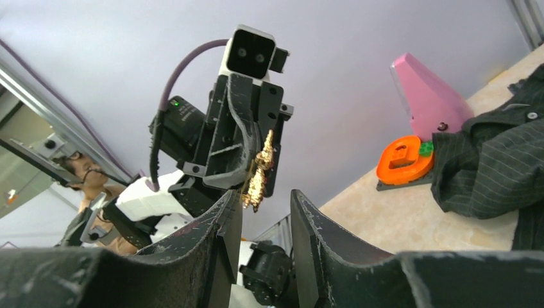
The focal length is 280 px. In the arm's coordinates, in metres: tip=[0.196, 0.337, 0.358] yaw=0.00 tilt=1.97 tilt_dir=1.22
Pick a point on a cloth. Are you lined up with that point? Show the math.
Cloth: at (488, 173)
Where the gripper would land if it went straight down: (264, 194)
Offset right in the image ≈ 0.178 m
Offset up in the image ≈ 0.189 m
Image right, in the arm's axes = (cos(yaw), sin(yaw)) = (cos(0.00), sin(0.00)) = (1.000, 0.000)
Image up, in the arm's axes = (-sin(yaw), cos(yaw)) = (0.000, 1.000)
Move = offset right × image right + offset up × image up = 0.178 × (1.000, 0.000) + 0.189 × (0.000, 1.000) = (0.178, 0.189) m
New position = tip + move = (0.196, 0.337) + (0.178, 0.189) = (0.374, 0.526) m
Distance to move = √(0.178² + 0.189²) = 0.260 m
Lined up (within 0.02 m)? 0.260 ≥ 0.02, so no
